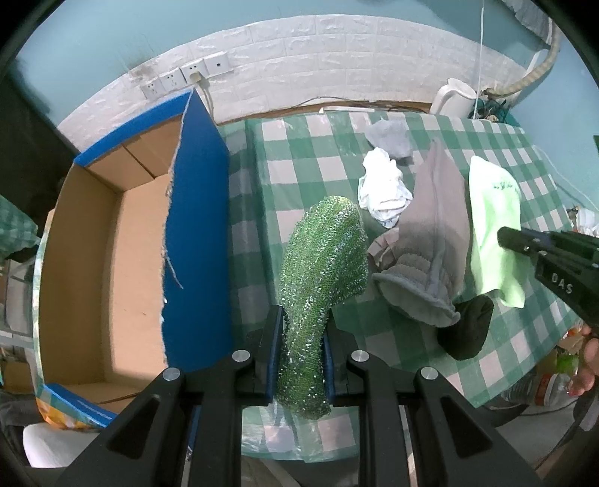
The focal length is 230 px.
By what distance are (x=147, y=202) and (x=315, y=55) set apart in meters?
0.703

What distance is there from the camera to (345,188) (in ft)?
0.836

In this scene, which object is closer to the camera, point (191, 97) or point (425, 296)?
point (425, 296)

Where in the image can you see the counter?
(300, 149)

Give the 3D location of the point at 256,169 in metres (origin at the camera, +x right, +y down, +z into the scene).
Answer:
(-0.048, -0.097, 0.255)

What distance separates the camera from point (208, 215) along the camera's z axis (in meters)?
0.191

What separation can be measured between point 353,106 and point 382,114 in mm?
650

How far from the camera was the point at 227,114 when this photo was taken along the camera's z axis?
75.6cm

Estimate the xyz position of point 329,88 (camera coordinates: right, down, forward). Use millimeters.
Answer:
(118, -616, 696)

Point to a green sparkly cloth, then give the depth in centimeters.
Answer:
(322, 262), 10.3 centimeters

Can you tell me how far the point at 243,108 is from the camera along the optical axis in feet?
2.440

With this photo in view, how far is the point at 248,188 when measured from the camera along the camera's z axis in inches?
9.93

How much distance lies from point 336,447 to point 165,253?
22.1 cm

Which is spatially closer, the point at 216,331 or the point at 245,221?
the point at 216,331

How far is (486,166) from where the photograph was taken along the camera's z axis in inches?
6.80

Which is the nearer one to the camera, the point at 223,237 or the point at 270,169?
the point at 223,237

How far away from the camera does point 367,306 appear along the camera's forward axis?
0.213 metres

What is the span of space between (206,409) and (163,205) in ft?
0.957

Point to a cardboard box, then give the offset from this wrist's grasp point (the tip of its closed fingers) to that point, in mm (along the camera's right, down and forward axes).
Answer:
[112, 243], offset (-281, -48, 134)

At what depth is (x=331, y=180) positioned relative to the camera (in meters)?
0.257
